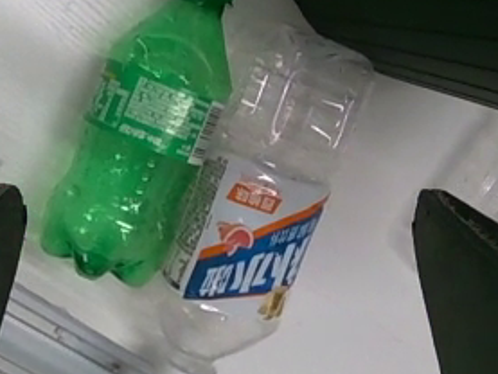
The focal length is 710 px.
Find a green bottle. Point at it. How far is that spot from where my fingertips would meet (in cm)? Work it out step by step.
Where the fingertips would meet: pixel (214, 203), depth: about 14.9 cm
Green bottle: pixel (115, 205), depth: about 32.6 cm
Forward = object depth - fingertip depth = 32.6 - 14.9 = 17.7 cm
Right of the fingertips: about -5.2 cm
Down from the fingertips: about 2.1 cm
Straight-line distance = sqrt(forward^2 + right^2 + down^2) = sqrt(17.7^2 + (-5.2)^2 + 2.1^2) = 18.6 cm
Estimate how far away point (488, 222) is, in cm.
11.7
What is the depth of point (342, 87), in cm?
33.9
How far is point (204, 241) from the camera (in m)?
0.332
